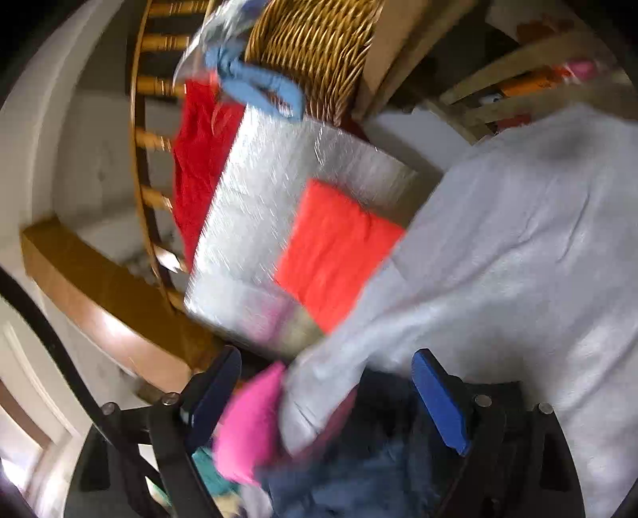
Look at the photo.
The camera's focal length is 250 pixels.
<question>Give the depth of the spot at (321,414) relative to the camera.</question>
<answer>I'd say 54.1 centimeters.</answer>
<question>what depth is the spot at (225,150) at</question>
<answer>Close to 72.3 centimeters.</answer>
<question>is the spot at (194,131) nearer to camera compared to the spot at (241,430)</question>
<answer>No</answer>
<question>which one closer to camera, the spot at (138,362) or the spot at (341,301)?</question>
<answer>Closer: the spot at (341,301)</answer>
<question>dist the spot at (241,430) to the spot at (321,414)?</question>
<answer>~26.5 centimeters</answer>
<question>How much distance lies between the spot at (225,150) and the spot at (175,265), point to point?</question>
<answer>They're about 59.3 centimeters apart.</answer>
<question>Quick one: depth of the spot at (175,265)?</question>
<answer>The camera is 100.1 centimeters from the spot at (175,265).</answer>
